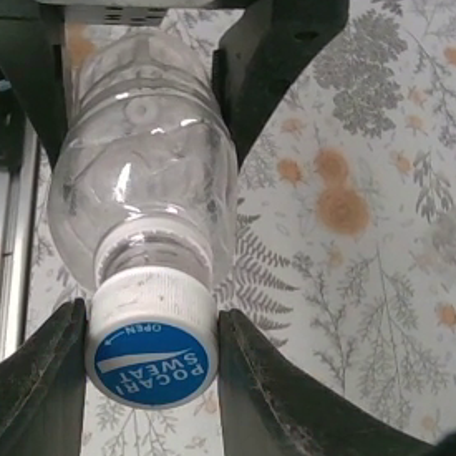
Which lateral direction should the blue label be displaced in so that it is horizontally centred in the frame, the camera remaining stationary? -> Right
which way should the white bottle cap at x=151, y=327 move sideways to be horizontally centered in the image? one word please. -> Right
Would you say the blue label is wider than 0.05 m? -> No
